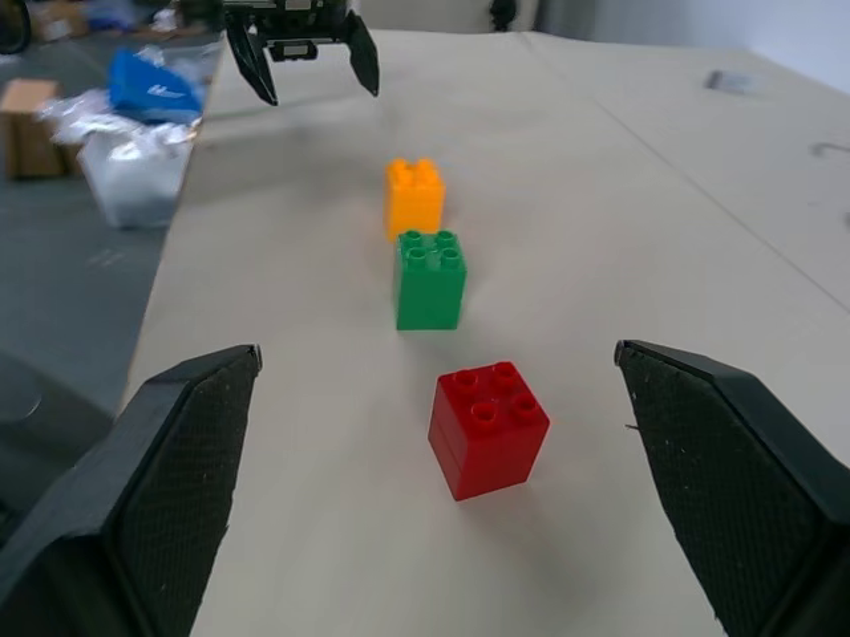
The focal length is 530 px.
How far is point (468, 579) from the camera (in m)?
0.180
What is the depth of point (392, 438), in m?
0.221
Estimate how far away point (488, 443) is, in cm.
17.9
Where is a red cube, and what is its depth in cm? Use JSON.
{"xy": [489, 426], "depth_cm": 17.9}
